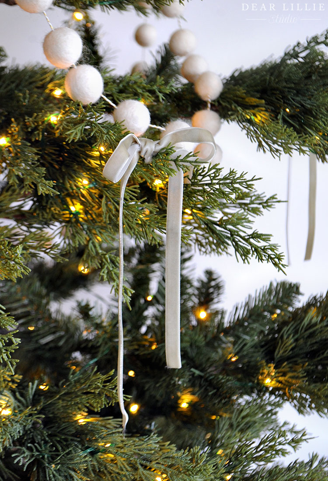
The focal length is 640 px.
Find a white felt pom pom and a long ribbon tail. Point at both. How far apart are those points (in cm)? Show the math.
White felt pom pom: pixel (62, 47), depth ≈ 39.7 cm
Long ribbon tail: pixel (121, 294), depth ≈ 37.8 cm
Gap across the image ≈ 15.7 cm
Depth gap = 39.7 − 37.8 = 1.9 cm
Total distance = √(gap across the image² + depth gap²) = √(15.7² + 1.9²) = 15.8 cm
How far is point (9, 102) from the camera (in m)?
0.431
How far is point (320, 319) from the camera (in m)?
0.491
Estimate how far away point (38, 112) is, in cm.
42.0
